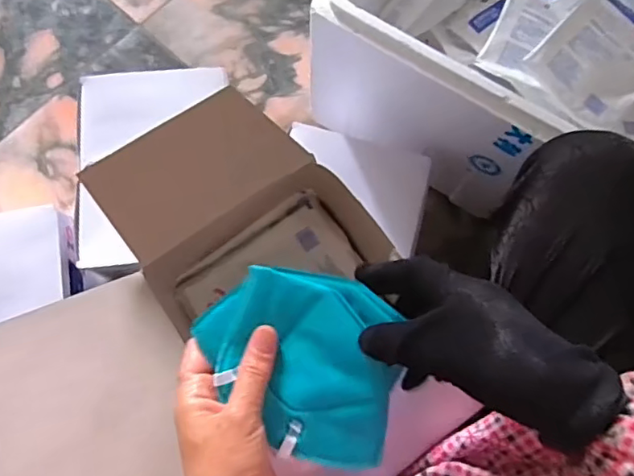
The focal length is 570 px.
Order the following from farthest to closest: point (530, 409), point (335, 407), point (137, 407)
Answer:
point (137, 407) > point (335, 407) > point (530, 409)

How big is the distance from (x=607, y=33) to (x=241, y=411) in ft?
1.932

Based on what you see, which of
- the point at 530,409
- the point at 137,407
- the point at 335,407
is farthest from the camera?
the point at 137,407

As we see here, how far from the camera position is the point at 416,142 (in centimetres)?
74.4

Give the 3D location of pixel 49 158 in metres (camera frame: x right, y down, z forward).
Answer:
(-0.424, -0.129, 0.884)

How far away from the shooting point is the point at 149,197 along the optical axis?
1.622 feet

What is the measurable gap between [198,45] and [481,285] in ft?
2.412

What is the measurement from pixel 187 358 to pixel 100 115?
0.447 meters

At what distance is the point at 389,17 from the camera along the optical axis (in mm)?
773

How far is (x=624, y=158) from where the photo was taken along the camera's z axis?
422mm

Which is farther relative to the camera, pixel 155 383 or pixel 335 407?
pixel 155 383

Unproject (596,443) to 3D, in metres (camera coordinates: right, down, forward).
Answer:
(0.151, 0.109, 0.318)

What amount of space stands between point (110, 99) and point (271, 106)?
0.896 ft

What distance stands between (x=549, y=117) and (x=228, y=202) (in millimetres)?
352

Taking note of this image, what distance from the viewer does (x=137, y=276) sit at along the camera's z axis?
49.9cm

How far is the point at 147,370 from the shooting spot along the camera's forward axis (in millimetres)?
448

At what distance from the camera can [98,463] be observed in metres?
0.394

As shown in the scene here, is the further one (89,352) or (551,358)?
(89,352)

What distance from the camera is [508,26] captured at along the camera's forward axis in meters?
0.666

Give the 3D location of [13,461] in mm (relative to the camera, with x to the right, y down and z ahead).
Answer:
(-191, 138, 367)

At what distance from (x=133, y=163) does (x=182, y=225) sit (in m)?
0.071

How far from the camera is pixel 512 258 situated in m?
0.479
